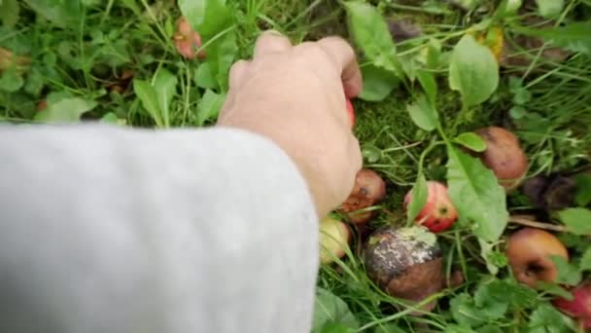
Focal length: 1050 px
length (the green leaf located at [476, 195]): 0.076 meters
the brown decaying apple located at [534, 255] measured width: 0.043 meters
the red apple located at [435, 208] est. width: 0.038 meters
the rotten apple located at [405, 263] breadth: 0.064 meters
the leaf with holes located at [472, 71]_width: 0.037 meters
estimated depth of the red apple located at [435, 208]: 0.787 meters
